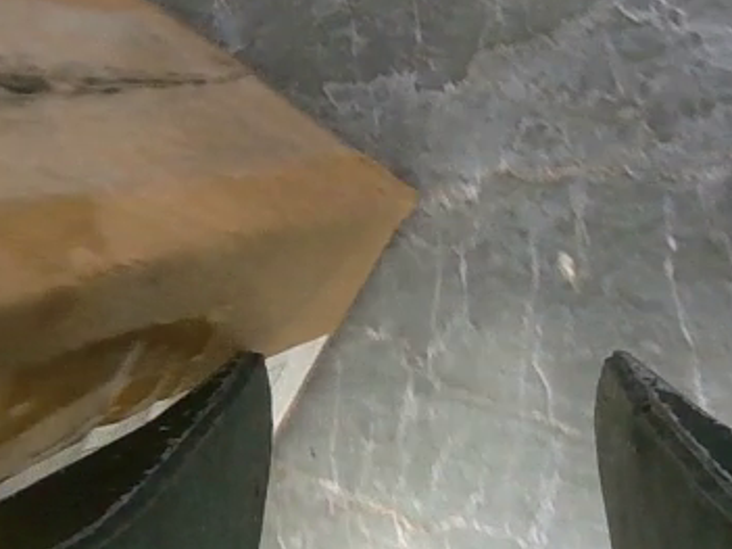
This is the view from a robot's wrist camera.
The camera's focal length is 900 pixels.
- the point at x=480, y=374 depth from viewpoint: 18.6 cm.
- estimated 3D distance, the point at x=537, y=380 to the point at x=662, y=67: 6.6 cm.
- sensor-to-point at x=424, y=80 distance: 17.6 cm.
